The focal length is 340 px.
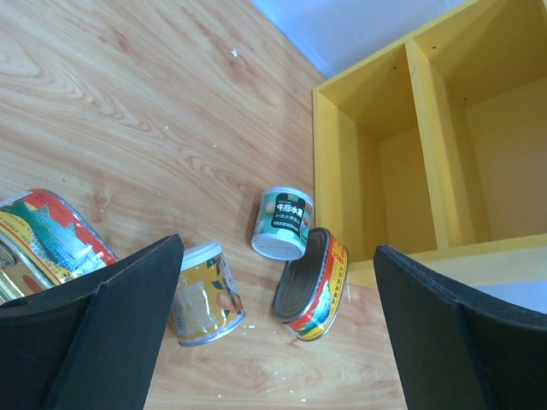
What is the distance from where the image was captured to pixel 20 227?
0.195 m

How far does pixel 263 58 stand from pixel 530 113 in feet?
1.498

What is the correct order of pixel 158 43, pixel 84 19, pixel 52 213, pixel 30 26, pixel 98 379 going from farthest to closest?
pixel 158 43, pixel 84 19, pixel 30 26, pixel 52 213, pixel 98 379

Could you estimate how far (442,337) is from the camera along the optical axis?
3.52 inches

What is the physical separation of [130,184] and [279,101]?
0.302m

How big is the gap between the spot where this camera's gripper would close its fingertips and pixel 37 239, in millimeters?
153

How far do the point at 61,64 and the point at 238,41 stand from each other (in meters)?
0.266

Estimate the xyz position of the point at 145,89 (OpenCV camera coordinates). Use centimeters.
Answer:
(-14.2, -12.7, 35.5)

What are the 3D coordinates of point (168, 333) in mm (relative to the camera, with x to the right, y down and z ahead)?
(-103, 117, 310)

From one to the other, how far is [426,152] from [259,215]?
9.15 inches

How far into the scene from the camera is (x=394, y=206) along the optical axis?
68.6 centimetres

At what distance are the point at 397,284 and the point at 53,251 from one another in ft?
0.650

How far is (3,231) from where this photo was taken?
0.622ft

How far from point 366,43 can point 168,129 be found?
0.459 metres

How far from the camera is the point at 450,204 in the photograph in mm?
425

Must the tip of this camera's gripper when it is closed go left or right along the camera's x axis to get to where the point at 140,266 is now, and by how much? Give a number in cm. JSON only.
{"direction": "left", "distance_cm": 4.3}

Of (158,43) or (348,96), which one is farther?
(348,96)

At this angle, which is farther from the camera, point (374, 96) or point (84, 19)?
point (374, 96)

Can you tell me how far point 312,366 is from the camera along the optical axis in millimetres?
443

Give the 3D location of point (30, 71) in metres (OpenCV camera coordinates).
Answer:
(-0.208, -0.115, 0.276)

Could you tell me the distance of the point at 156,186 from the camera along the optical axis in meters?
0.338

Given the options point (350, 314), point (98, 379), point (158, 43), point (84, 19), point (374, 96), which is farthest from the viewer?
point (374, 96)

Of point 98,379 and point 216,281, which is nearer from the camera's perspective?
point 98,379

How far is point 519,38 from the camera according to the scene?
48.7cm

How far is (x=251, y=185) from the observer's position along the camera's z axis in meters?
0.442

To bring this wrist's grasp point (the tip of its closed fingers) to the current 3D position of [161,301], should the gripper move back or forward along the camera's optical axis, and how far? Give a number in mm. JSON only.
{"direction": "back", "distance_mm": 25}

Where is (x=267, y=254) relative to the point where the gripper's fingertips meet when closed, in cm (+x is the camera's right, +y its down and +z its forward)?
(-1.4, 3.9, 26.8)
